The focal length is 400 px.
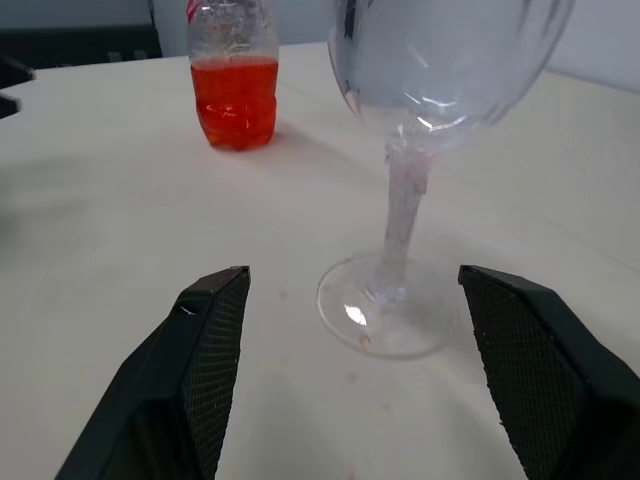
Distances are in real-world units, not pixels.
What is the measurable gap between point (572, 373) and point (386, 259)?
13.0 centimetres

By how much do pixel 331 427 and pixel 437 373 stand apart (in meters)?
0.052

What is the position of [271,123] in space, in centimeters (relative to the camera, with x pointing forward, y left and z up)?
(34.8, 3.8, 10.7)

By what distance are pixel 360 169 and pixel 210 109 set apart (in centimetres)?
13.2

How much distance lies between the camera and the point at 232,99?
0.315 meters

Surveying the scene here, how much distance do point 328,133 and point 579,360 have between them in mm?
333

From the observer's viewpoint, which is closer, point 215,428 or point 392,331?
point 215,428

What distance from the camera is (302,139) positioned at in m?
0.359

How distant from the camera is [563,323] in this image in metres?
0.069

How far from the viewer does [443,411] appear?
5.84 inches

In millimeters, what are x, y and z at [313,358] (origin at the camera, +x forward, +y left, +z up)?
(169, 0, -50)

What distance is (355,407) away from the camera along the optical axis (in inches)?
5.88

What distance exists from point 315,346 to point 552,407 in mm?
118

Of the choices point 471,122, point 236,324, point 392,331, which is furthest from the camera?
point 392,331

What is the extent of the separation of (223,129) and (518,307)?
0.971 feet

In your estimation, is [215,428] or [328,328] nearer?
[215,428]

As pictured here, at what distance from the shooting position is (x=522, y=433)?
73mm

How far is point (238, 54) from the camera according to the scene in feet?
0.982

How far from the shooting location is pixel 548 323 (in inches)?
2.70

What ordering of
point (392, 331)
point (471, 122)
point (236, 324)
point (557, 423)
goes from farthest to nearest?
point (392, 331)
point (471, 122)
point (236, 324)
point (557, 423)

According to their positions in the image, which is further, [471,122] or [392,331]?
[392,331]

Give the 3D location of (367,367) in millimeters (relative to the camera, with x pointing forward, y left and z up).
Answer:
(165, -22, -53)

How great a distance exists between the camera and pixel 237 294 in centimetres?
9.3
